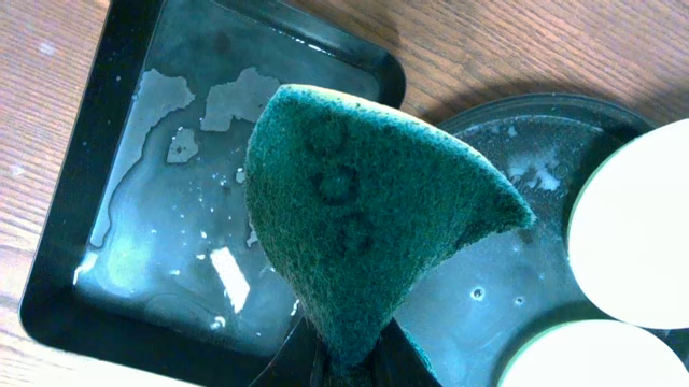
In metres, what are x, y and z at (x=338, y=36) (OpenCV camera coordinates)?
(-0.006, -0.109, 0.240)

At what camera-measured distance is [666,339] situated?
1.115 feet

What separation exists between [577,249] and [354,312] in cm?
31.0

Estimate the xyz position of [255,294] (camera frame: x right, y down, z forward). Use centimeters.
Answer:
(-7.6, 8.2, 28.8)

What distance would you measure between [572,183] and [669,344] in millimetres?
200

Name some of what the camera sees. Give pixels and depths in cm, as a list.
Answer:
- sponge (366,215): 6.8 cm

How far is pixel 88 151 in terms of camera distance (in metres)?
0.23

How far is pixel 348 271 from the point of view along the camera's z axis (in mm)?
69

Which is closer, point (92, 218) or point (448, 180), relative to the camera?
point (448, 180)

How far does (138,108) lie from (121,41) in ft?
0.15

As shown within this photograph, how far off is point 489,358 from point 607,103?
0.24 metres

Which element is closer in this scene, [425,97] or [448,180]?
[448,180]

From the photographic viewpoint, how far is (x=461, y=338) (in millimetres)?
316

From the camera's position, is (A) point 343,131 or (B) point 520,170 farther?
(B) point 520,170

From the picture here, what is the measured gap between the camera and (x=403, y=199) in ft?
0.22

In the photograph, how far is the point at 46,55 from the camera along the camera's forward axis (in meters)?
0.24

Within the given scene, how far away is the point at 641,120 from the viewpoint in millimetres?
289

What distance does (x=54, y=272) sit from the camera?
0.24 metres
